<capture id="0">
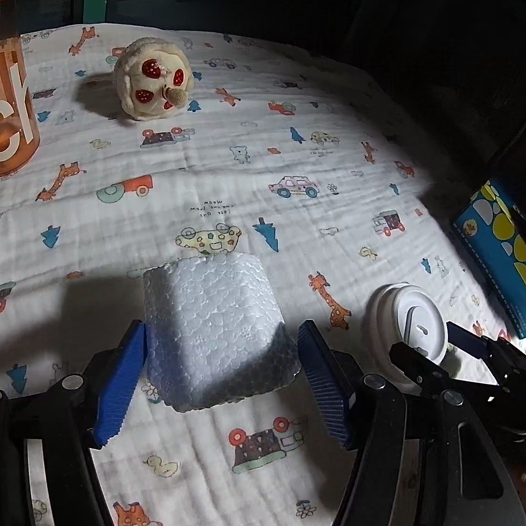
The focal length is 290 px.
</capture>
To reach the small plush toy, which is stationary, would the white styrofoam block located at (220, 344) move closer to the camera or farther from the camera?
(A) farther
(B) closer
A

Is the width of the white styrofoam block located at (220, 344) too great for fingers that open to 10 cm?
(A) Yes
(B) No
B

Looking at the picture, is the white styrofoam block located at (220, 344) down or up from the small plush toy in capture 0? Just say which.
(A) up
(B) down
B

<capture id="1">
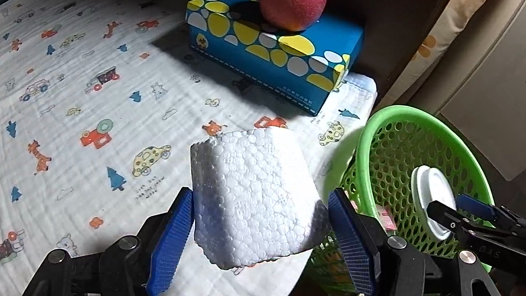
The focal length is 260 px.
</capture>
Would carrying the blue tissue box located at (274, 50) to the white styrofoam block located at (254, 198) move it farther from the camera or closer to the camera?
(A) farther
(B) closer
B

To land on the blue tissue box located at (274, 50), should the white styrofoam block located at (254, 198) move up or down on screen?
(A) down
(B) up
B

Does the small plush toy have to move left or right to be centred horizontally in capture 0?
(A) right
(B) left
A

